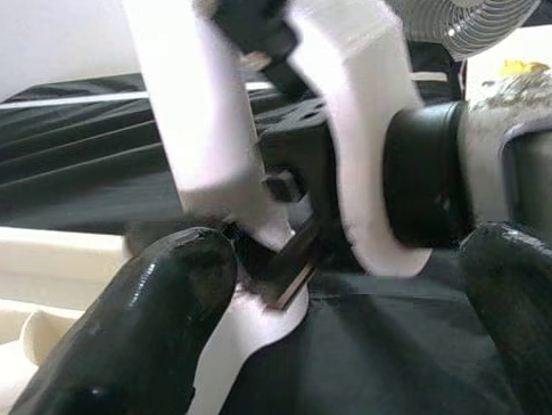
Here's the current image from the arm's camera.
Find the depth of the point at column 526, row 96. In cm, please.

around 10.7cm

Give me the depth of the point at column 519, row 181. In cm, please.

around 11.0cm

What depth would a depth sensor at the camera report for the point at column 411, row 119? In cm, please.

around 12.9cm

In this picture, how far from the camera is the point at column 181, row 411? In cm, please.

around 7.5cm

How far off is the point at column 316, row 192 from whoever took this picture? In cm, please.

around 13.9cm

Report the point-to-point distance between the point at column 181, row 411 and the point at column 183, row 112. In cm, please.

around 14.8cm

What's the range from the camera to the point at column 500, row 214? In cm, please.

around 11.6cm

